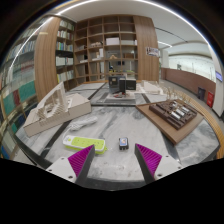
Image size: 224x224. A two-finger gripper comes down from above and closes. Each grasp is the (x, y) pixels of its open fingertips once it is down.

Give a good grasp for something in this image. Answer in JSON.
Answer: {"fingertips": [[116, 145], [130, 143]]}

